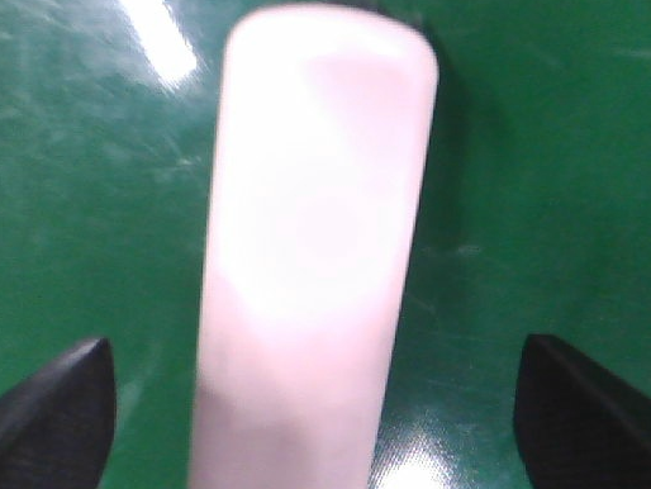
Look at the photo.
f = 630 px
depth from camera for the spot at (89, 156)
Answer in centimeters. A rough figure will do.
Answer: It's about 17 cm away.
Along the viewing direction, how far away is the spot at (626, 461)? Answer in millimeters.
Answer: About 84 mm.
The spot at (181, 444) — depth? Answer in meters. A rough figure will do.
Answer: The spot at (181, 444) sits about 0.20 m away.
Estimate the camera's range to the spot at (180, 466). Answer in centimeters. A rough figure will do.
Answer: Approximately 20 cm.
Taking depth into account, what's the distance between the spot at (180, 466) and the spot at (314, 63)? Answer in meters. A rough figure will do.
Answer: approx 0.14 m
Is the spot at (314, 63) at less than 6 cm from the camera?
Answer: No.
